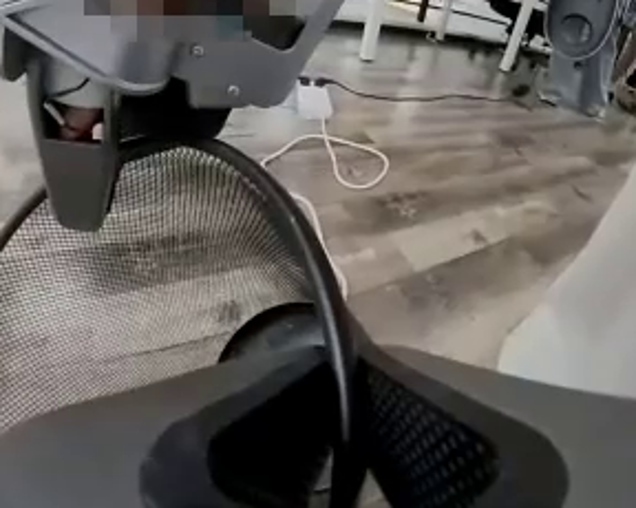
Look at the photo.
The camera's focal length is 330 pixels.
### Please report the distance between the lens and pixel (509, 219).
68.9 cm

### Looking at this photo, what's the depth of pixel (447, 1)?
195.9 cm

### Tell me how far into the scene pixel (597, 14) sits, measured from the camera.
102.2 cm

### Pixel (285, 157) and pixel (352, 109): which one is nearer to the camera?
pixel (285, 157)

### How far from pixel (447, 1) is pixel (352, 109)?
197.8 cm

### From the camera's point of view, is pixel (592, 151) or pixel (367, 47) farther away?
pixel (367, 47)

